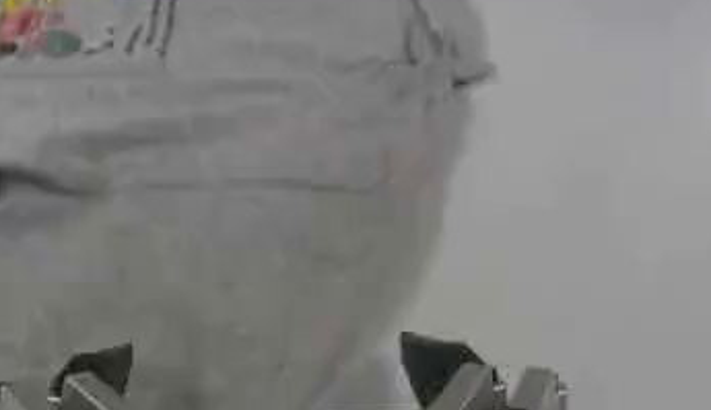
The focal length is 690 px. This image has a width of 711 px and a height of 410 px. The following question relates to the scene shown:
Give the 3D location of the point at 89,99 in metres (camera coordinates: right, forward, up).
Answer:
(-0.130, 0.321, 0.052)

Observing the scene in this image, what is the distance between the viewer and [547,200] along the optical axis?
0.951ft

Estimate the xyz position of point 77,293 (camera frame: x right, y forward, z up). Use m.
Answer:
(-0.102, 0.237, -0.032)

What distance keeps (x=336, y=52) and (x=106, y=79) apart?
4.73 inches

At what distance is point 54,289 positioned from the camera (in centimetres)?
23.7

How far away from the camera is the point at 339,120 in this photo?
0.318 m

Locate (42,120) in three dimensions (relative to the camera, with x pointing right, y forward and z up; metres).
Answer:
(-0.148, 0.306, 0.040)

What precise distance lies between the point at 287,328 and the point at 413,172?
0.313 feet

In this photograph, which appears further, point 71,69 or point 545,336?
point 71,69

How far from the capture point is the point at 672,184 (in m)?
0.301

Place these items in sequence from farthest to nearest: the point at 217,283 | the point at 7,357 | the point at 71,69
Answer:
the point at 71,69
the point at 217,283
the point at 7,357

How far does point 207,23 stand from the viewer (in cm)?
37.8

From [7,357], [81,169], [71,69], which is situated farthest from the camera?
[71,69]

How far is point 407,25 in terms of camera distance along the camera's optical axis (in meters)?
0.385

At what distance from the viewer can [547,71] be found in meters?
0.360

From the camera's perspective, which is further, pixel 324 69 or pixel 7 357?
pixel 324 69

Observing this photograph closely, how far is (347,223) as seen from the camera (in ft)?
0.893

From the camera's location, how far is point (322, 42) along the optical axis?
369 millimetres

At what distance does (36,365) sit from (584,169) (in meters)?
0.231

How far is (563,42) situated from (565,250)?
0.154 metres

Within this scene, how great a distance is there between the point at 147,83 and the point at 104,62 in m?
0.034

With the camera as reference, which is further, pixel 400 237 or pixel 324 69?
pixel 324 69

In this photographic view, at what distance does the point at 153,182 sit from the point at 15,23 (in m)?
0.176
